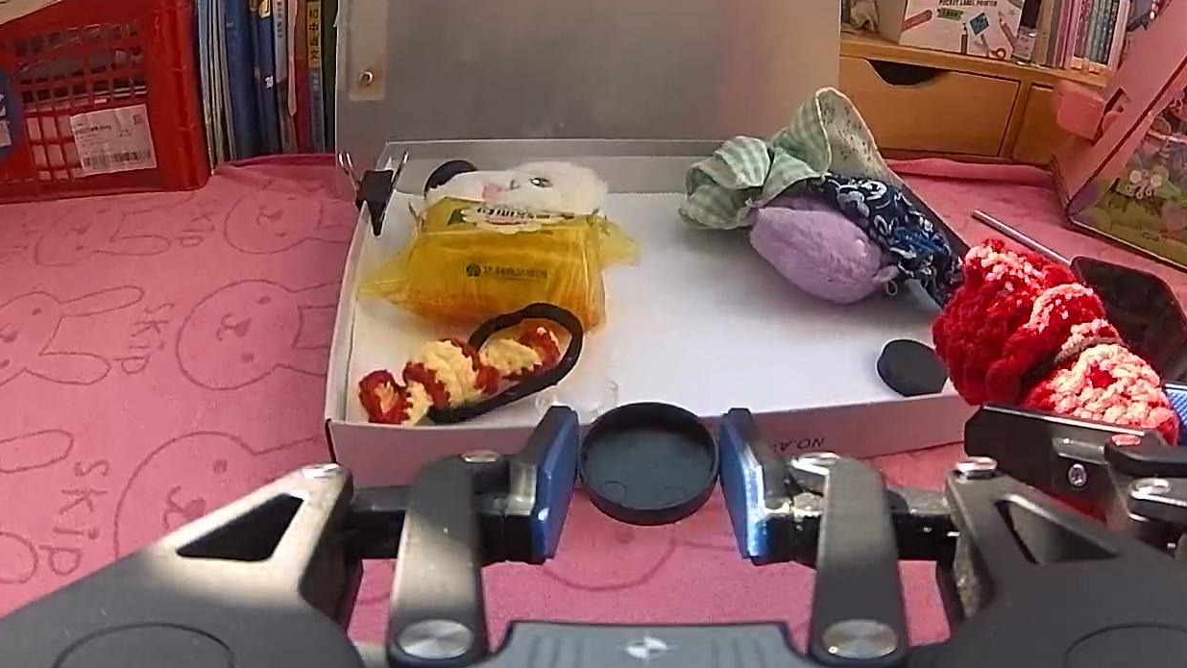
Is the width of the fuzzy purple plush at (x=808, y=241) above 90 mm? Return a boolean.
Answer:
False
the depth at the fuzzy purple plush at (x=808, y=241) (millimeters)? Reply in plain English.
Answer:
The fuzzy purple plush at (x=808, y=241) sits 326 mm from the camera.
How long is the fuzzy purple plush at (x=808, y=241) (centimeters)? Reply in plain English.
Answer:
The longest visible dimension of the fuzzy purple plush at (x=808, y=241) is 6.7 cm.
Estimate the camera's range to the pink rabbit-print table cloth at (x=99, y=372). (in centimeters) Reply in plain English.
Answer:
The camera sees the pink rabbit-print table cloth at (x=99, y=372) at a depth of 24.2 cm.
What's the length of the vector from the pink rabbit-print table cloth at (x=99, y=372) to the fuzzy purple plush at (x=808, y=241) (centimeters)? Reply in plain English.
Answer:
The estimated distance from the fuzzy purple plush at (x=808, y=241) to the pink rabbit-print table cloth at (x=99, y=372) is 32.8 cm.
